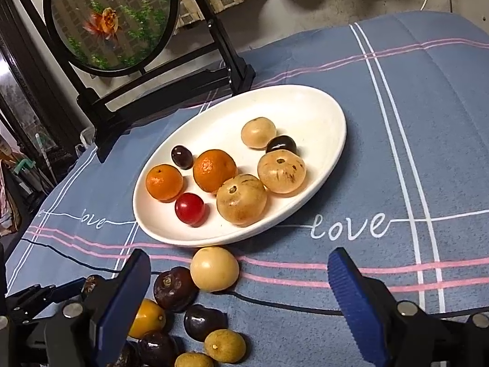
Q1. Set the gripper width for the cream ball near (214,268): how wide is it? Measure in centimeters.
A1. 4.0 cm

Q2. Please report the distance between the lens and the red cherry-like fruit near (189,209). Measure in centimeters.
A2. 26.7 cm

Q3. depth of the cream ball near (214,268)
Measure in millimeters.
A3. 208 mm

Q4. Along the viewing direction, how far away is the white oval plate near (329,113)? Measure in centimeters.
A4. 28.8 cm

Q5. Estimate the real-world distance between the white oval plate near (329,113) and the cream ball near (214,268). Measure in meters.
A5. 0.198 m

